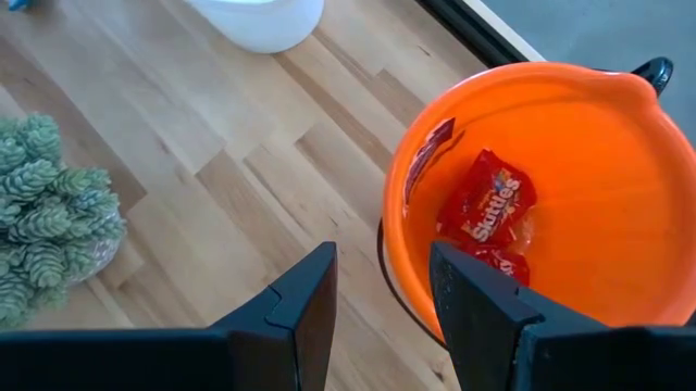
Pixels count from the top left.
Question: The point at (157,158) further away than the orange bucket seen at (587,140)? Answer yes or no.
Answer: Yes.

